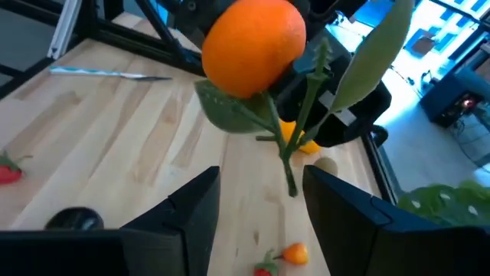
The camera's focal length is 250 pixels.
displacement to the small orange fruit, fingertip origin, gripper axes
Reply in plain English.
Travel 0.058 m right, 0.230 m down and 0.183 m forward.
